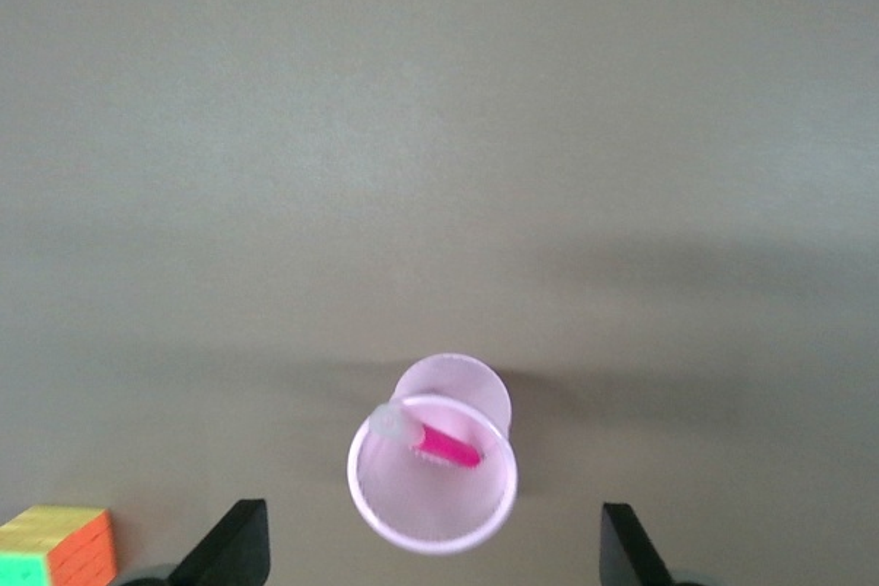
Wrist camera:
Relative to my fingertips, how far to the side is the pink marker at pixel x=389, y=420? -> left by 31 millimeters
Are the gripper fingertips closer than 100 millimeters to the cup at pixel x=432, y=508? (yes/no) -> no
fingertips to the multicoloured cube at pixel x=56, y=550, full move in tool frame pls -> left by 274 millimeters; down by 112 millimeters; forward by 209 millimeters
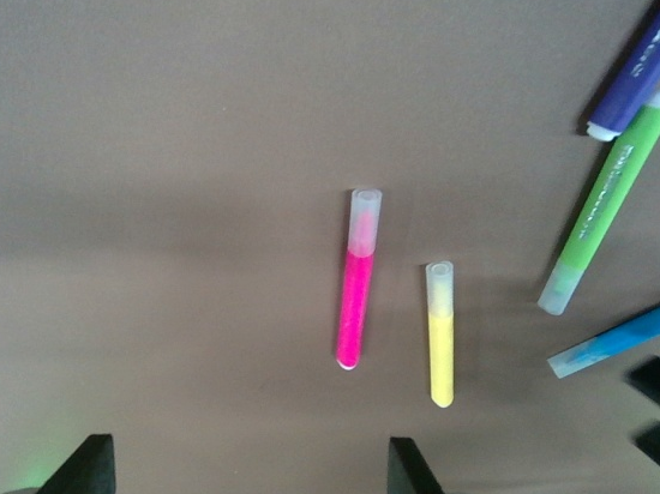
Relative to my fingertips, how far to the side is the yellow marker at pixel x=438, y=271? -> right by 105 millimeters
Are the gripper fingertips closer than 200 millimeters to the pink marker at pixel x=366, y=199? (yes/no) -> yes
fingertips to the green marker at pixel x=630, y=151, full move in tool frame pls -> right by 180 millimeters; up by 123 millimeters; forward by 71 millimeters
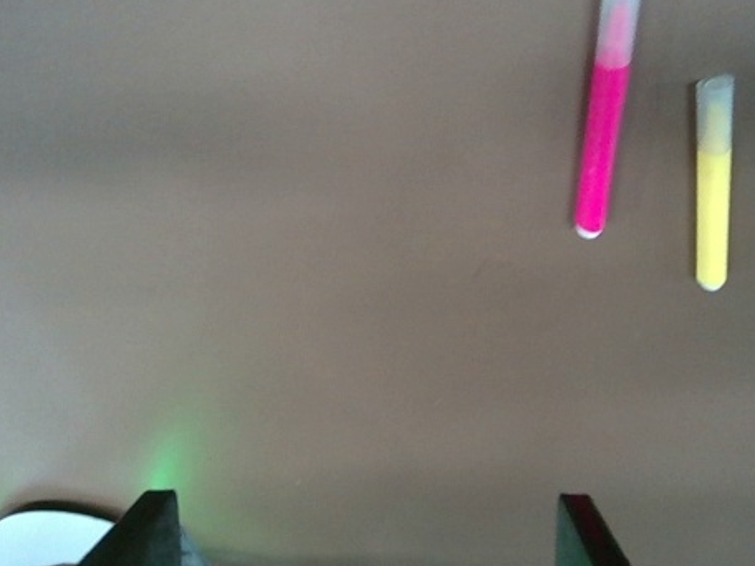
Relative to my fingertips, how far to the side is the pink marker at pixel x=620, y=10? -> right by 98 millimeters
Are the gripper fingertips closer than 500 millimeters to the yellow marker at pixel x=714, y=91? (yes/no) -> yes
